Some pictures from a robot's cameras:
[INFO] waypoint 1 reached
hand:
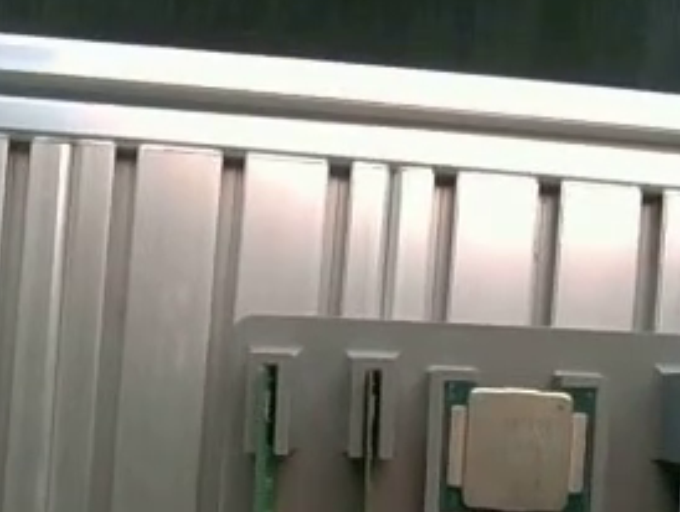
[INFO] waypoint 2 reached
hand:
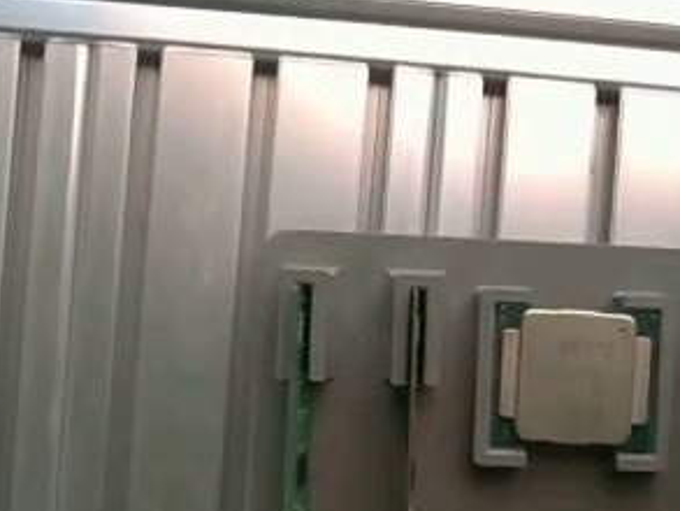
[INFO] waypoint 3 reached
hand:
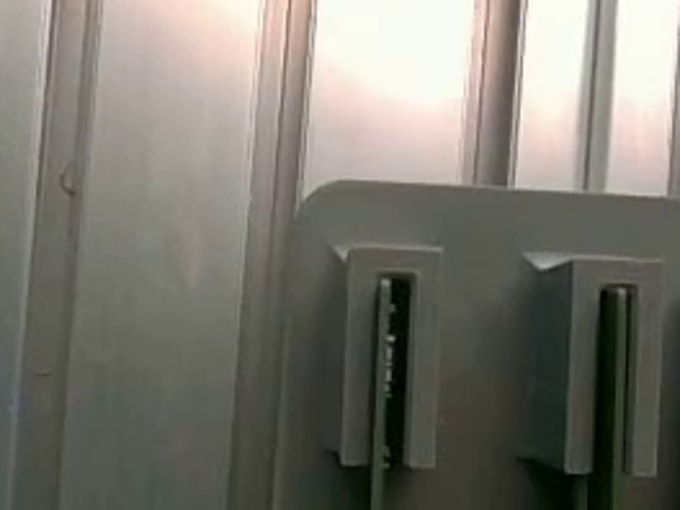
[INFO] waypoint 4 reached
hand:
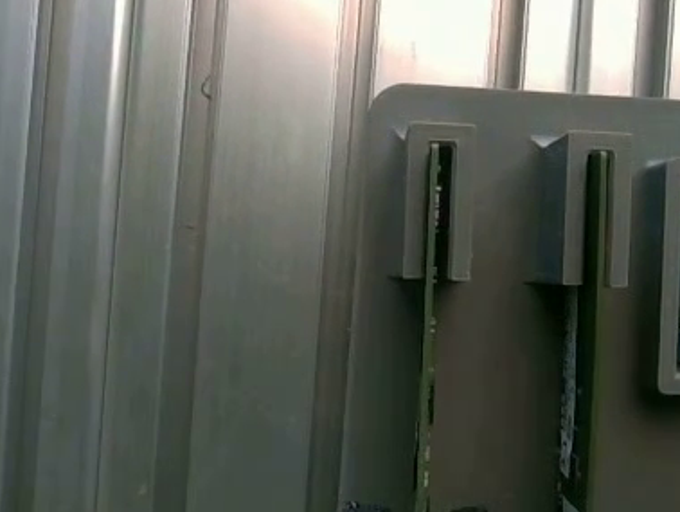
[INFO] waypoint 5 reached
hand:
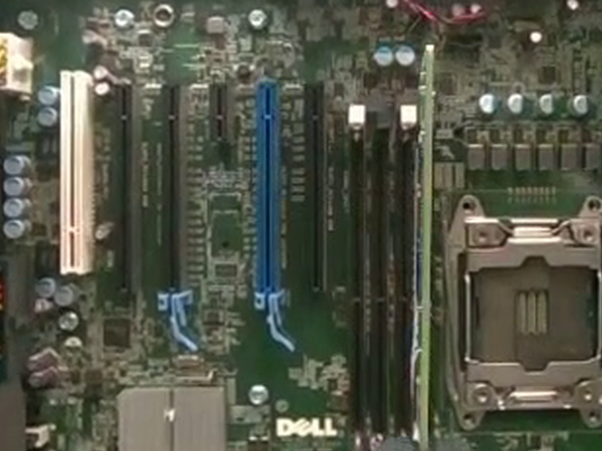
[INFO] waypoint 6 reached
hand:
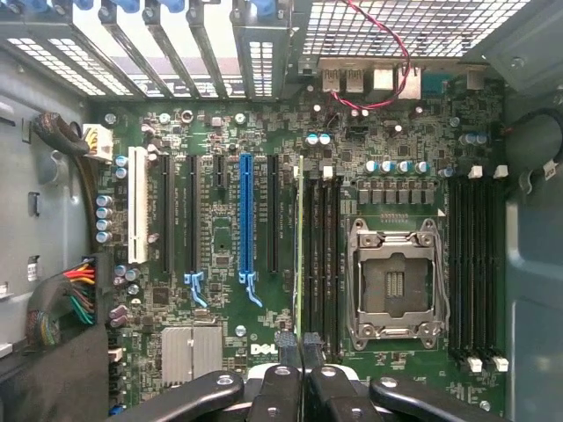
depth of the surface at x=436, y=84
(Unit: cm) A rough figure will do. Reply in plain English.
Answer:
The camera sees the surface at x=436, y=84 at a depth of 27 cm.
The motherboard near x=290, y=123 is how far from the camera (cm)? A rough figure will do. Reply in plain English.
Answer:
The motherboard near x=290, y=123 has a depth from the camera of 27 cm.
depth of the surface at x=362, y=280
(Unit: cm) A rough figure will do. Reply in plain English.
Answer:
Looking through the camera, the surface at x=362, y=280 is about 27 cm away.
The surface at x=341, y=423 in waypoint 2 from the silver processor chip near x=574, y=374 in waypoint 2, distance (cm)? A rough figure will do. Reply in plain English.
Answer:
From the surface at x=341, y=423 in waypoint 2 to the silver processor chip near x=574, y=374 in waypoint 2 it is 8 cm.
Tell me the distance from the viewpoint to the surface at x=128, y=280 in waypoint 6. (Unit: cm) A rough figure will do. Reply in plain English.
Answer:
By my estimate, the surface at x=128, y=280 in waypoint 6 is 26 cm from the camera.
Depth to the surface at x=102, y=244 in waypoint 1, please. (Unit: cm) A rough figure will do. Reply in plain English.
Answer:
The camera is separated from the surface at x=102, y=244 in waypoint 1 by 37 cm.
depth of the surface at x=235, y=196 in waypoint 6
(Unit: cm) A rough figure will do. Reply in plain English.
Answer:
The surface at x=235, y=196 in waypoint 6 is at a depth of 27 cm.
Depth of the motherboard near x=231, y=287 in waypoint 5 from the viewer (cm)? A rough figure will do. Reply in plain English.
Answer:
The motherboard near x=231, y=287 in waypoint 5 is at a depth of 35 cm.
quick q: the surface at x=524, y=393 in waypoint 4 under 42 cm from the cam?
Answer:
Yes.
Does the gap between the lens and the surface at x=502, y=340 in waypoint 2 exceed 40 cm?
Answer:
No.
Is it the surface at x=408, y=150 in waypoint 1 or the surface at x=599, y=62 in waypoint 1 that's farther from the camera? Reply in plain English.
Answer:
Between the surface at x=408, y=150 in waypoint 1 and the surface at x=599, y=62 in waypoint 1, the more distant from the lens is the surface at x=599, y=62 in waypoint 1.
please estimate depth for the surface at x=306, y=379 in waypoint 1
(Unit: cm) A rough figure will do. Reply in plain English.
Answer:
In camera coordinates, the surface at x=306, y=379 in waypoint 1 has a depth of 36 cm.
